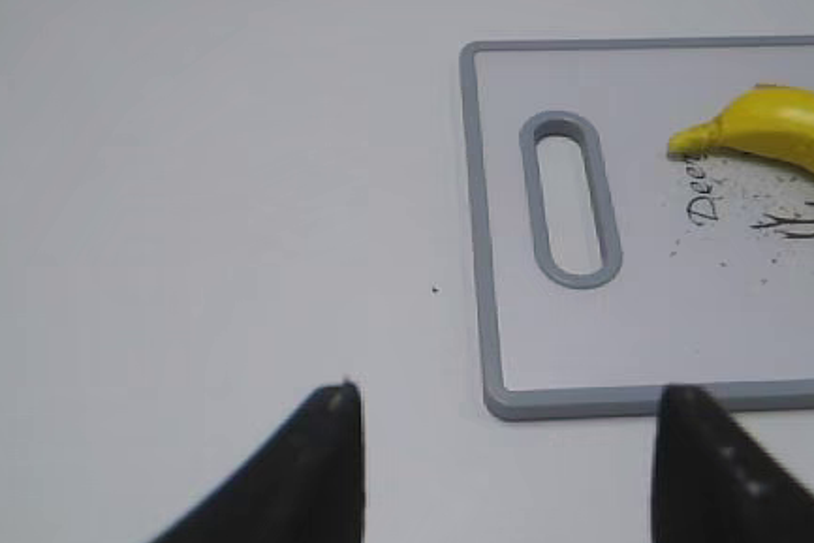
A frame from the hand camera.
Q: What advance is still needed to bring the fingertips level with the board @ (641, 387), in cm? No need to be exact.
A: ~23 cm
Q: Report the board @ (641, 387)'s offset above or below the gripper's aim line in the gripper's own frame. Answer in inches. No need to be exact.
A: down by 5 in
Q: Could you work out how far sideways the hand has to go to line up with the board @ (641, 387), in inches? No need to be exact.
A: right by 2 in
